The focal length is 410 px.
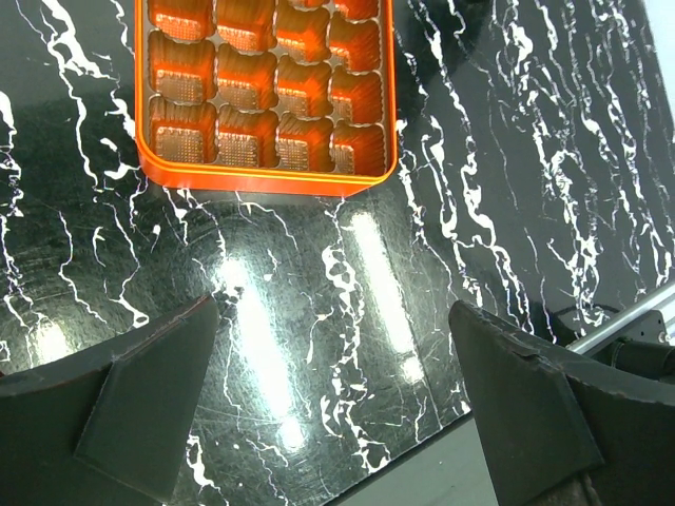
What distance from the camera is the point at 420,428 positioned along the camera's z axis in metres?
0.384

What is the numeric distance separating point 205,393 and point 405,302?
0.622 ft

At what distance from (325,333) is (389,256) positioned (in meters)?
0.092

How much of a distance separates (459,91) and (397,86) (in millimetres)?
76

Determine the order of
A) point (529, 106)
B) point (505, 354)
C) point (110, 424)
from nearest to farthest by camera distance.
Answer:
point (110, 424)
point (505, 354)
point (529, 106)

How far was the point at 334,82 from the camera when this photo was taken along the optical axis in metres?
0.330

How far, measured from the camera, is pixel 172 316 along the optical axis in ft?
0.382

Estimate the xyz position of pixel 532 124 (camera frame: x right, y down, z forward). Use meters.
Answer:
(0.219, -0.150, 0.463)

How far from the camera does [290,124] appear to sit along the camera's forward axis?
1.032 feet

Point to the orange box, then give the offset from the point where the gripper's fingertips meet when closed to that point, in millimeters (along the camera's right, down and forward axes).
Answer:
[264, 180], offset (-51, -73, 141)

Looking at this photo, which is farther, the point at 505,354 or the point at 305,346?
the point at 305,346

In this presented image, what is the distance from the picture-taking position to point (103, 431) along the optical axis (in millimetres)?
75

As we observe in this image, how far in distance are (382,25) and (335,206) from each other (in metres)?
0.149

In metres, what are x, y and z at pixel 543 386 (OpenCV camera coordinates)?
(0.044, 0.028, 0.087)

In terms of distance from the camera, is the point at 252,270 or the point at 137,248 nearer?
the point at 137,248

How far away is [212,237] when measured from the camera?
315 mm

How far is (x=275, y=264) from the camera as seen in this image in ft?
1.099

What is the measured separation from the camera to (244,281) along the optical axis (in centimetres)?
32.4
